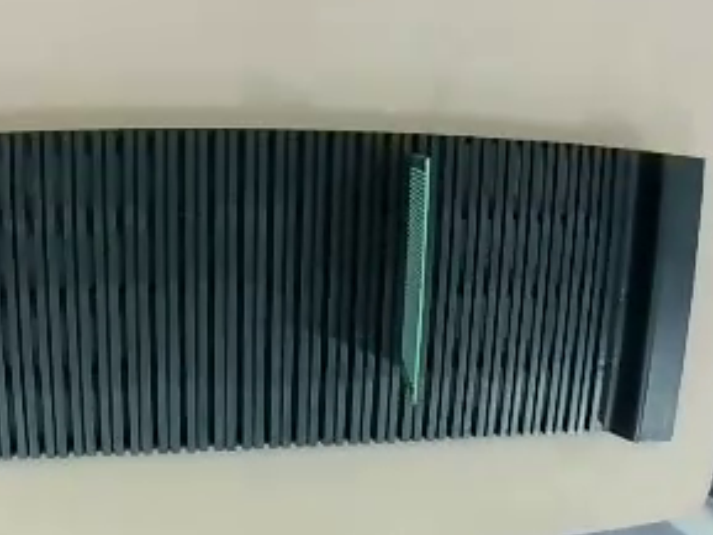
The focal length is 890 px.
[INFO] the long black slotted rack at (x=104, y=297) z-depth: 45.3 centimetres
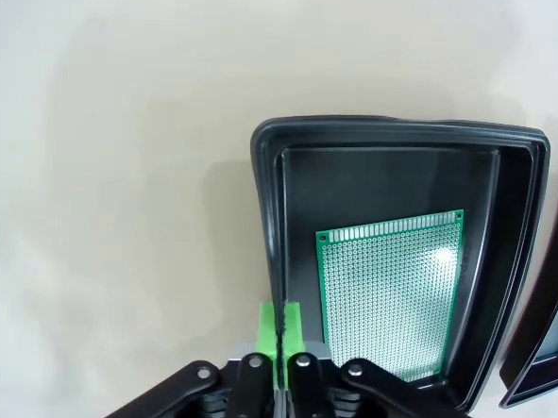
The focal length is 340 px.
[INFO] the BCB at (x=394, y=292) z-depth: 17.4 centimetres
